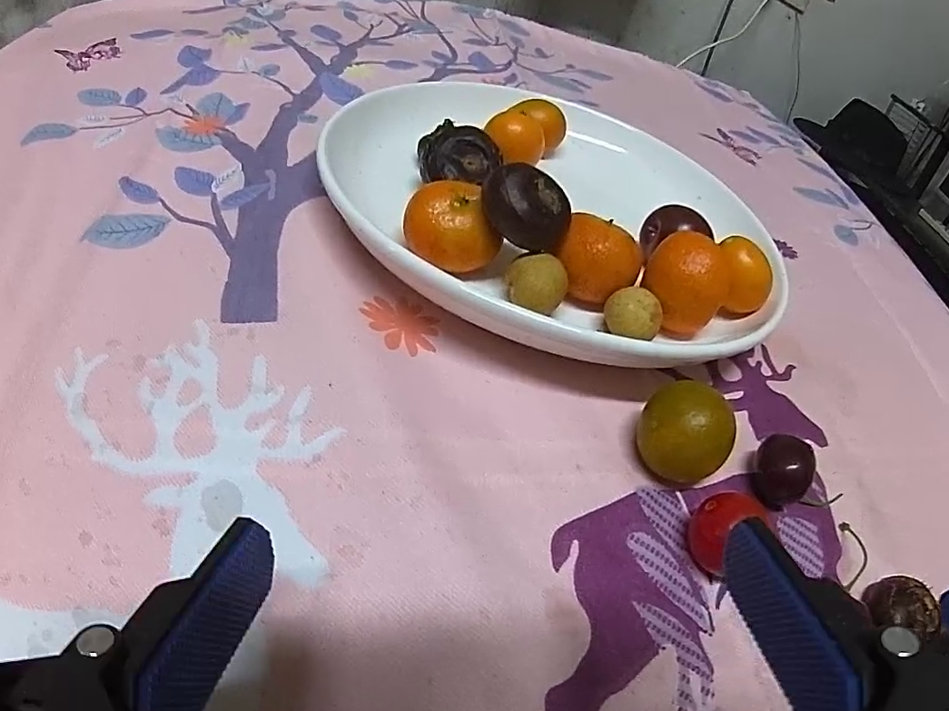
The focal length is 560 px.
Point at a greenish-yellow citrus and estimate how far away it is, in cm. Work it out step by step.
Position in the image: (688, 430)
Opposite edges: (647, 470), (722, 395)
Size in the image = sqrt((722 - 647)^2 + (470 - 395)^2) = 106 px
Actual size: about 3.8 cm
Depth = focal length * actual size / size in the image = 560 * 3.8 / 106 = 20.1 cm
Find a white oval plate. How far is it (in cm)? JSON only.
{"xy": [378, 153], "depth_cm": 28.9}
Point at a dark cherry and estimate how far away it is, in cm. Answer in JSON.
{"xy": [785, 469], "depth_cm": 19.6}
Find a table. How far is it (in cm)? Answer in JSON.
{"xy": [50, 316], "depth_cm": 16.9}
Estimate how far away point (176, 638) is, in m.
0.068
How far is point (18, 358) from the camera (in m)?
0.153
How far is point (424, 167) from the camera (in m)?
0.271
